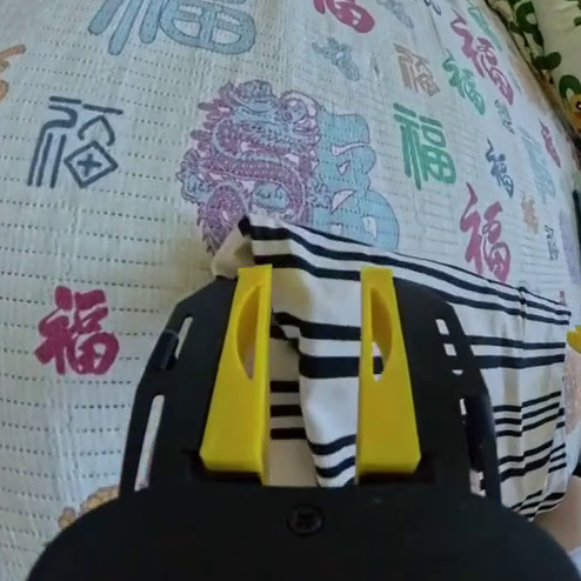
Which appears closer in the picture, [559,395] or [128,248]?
[128,248]

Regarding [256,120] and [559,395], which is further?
[559,395]

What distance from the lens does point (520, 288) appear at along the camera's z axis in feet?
1.447

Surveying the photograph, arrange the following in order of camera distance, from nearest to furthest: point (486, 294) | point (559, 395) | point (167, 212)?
point (167, 212)
point (486, 294)
point (559, 395)

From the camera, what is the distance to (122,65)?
224 mm

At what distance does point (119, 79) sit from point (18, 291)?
18.6 centimetres

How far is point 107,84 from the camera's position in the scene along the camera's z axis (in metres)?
0.216

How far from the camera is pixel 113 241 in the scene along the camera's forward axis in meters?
0.215

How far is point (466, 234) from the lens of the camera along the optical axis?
0.406 meters

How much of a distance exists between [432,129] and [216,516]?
1.617ft

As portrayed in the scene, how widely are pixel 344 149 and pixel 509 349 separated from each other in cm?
34.0

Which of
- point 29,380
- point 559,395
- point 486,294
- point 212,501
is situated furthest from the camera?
point 559,395

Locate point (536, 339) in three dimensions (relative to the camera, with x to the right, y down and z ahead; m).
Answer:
(0.394, 0.087, 0.438)

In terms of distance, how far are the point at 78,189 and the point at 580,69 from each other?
1426 millimetres

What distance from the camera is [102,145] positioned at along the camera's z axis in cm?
21.5

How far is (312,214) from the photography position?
0.967ft

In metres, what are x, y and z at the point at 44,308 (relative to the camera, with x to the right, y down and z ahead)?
(-0.166, 0.015, 0.188)

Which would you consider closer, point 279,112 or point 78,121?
point 78,121

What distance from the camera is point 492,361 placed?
358mm

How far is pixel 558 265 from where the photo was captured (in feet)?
1.896

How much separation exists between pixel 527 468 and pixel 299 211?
52.9 centimetres

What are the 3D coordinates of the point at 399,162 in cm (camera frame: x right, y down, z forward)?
(13.0, -15.2, 36.2)

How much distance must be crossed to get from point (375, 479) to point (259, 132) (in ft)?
0.940
